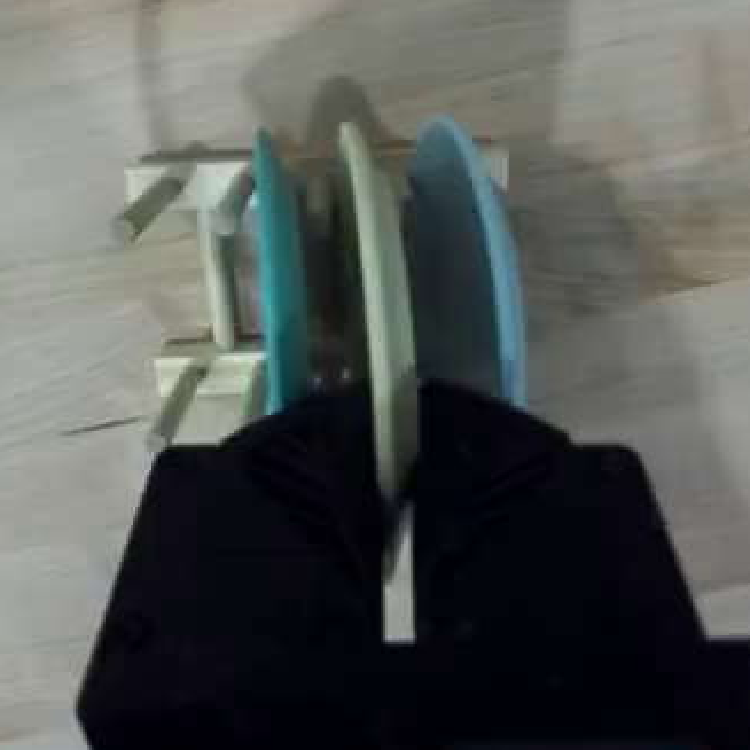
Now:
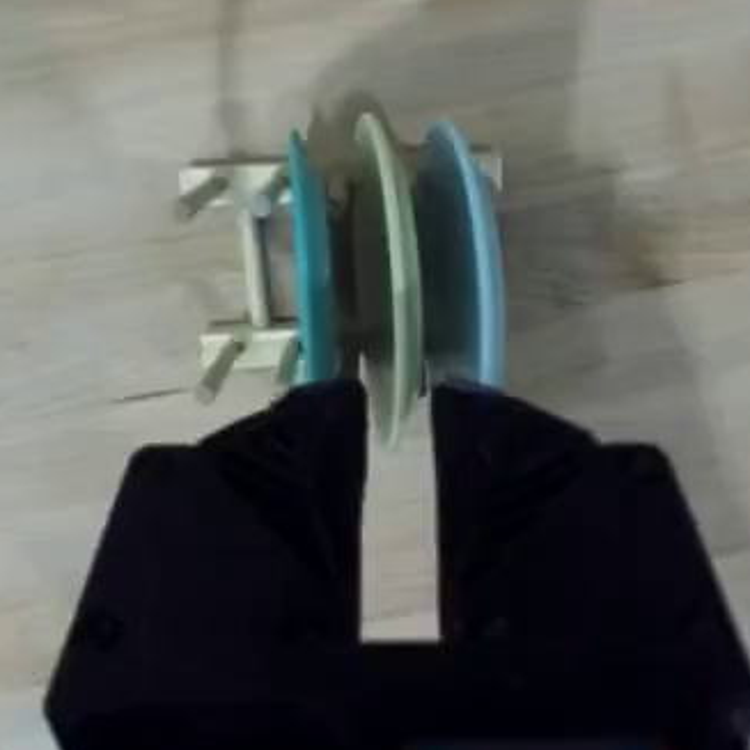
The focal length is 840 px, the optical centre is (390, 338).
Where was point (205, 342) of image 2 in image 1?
[161, 367]
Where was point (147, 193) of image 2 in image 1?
[85, 199]
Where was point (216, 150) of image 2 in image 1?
[168, 142]
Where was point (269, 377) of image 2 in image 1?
[237, 405]
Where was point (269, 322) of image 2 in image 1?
[234, 342]
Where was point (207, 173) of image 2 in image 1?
[159, 172]
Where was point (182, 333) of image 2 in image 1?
[136, 356]
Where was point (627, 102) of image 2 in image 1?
[654, 74]
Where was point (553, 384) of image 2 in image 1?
[568, 400]
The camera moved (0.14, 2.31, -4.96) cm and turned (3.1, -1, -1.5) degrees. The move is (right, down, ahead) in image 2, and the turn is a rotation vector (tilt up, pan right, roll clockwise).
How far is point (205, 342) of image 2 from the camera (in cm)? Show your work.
Match in image 1: (161, 367)
Lens distortion: small
With the camera's turn undone = (161, 367) rotated by (-3.1, 1, 1.5) degrees = (175, 407)
Parallax in y = 407 - 342 = 65 px
Pixels from centre = 407 - 338 = 69 px
Depth = (focal length * move down - pixels from centre * move ahead) / parallax = (840 * 2.31 - 69 * (-4.96)) / 65 = (1940.4 - (-342.24)) / 65 = 2282.64 / 65 = 35.1 cm
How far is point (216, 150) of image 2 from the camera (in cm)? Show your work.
Match in image 1: (168, 142)
Lens distortion: small
With the camera's turn undone = (168, 142) rotated by (-3.1, 1, 1.5) degrees = (191, 185)
Parallax in y = 185 - 150 = 35 px
Pixels from centre = 185 - 338 = -153 px
Depth = (focal length * move down - pixels from centre * move ahead) / parallax = (840 * 2.31 - (-153) * (-4.96)) / 35 = (1940.4 - 758.88) / 35 = 1181.52 / 35 = 33.8 cm
